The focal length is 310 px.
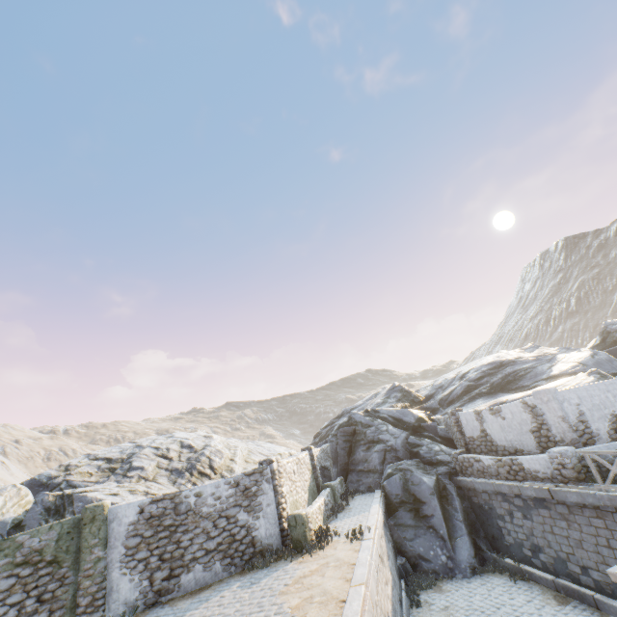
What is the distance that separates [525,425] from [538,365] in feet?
51.4

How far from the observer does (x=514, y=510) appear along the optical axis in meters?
12.9

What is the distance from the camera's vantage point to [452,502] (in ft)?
50.3

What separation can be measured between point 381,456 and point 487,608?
7.98m

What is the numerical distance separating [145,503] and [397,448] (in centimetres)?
1345

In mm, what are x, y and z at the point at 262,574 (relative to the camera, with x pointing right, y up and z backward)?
(-1467, -8508, -9883)

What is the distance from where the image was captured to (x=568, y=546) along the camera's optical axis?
35.0 ft

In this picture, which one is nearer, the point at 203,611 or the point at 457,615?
the point at 203,611

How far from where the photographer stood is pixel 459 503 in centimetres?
1526

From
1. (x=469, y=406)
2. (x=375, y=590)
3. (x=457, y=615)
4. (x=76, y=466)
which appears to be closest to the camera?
(x=375, y=590)

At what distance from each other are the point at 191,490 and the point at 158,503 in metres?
1.08

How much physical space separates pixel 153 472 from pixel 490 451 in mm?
17848

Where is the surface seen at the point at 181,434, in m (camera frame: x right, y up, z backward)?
(-10.22, -10.14, -24.88)

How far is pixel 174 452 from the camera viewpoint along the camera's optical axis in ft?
65.0

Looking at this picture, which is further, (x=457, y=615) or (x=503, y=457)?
(x=503, y=457)

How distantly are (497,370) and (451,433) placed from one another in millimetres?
11505

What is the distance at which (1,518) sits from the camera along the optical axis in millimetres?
11961

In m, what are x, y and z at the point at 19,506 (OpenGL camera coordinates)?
(-12.23, -8.39, -13.06)

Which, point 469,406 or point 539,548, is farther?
point 469,406

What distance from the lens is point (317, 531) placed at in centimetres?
1224

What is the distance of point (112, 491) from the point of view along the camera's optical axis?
13180 millimetres

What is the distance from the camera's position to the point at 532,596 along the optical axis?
11.0 m

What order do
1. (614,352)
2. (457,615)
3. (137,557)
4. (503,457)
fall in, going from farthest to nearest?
1. (614,352)
2. (503,457)
3. (457,615)
4. (137,557)
